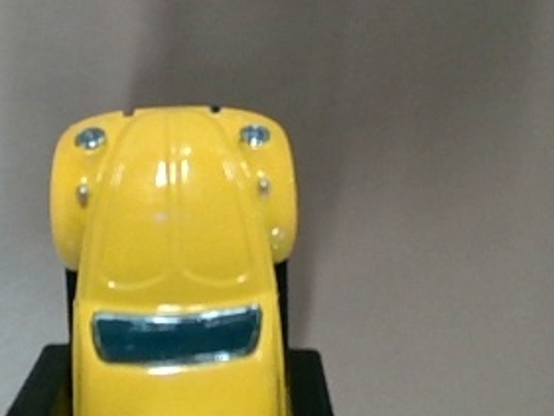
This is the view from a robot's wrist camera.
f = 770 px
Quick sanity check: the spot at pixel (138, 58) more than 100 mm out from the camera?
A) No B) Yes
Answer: B
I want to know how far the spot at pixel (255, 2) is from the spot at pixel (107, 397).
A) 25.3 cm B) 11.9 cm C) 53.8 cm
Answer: B
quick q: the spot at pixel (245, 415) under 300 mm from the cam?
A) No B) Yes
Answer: B
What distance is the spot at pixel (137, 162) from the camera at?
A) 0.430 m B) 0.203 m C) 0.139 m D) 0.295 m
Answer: C
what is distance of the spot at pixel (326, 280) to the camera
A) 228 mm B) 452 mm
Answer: A
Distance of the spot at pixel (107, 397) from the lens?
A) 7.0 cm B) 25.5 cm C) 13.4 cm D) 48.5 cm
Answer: C
